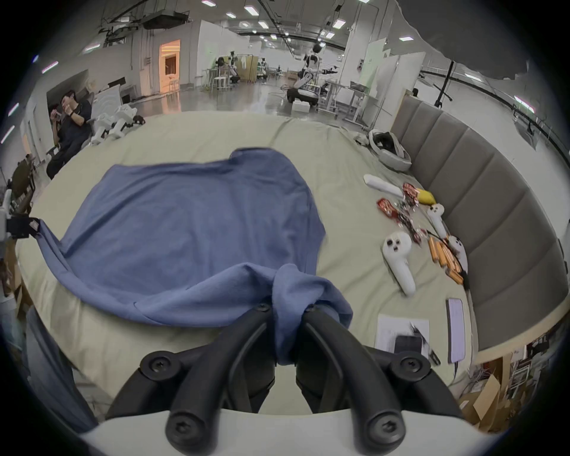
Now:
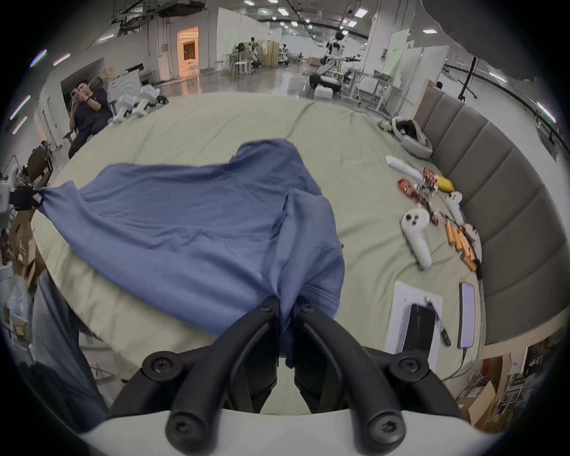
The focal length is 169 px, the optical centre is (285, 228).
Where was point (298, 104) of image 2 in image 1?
[274, 122]
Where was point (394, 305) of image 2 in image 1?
[377, 340]
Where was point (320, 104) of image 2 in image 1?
[296, 121]
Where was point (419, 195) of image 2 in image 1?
[400, 213]
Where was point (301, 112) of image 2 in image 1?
[277, 132]
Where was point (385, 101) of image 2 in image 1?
[361, 112]
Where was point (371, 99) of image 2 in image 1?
[348, 110]
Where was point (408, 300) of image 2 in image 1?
[393, 331]
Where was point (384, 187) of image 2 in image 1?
[363, 210]
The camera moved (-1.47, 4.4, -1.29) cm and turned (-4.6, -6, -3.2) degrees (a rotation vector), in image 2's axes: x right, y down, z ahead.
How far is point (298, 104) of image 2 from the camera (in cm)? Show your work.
Same point in image 1: (274, 122)
Lens distortion: too large to triangulate
Depth ~ 66.4 cm
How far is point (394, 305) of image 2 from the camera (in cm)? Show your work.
Same point in image 1: (377, 340)
Lens distortion: too large to triangulate
Depth ~ 22.1 cm
